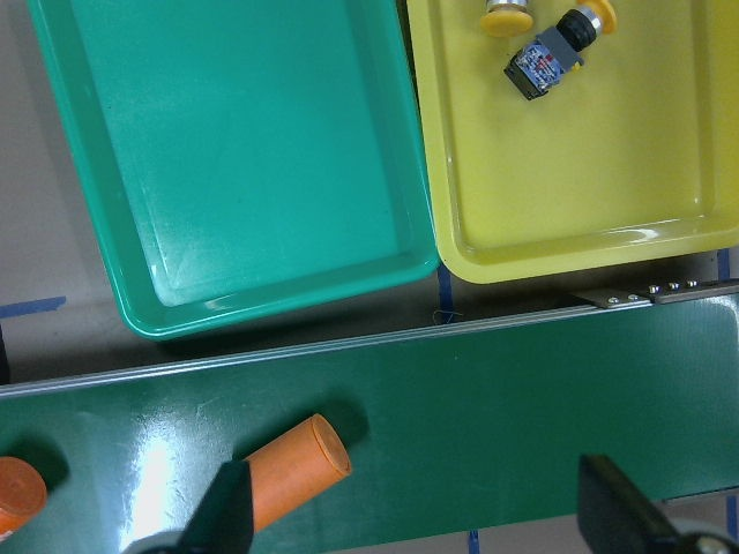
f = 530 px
From where the picture was taken, the orange cylinder at [306, 461] is about 13.8 inches away.
The orange cylinder at [306, 461] lies to the gripper's left.
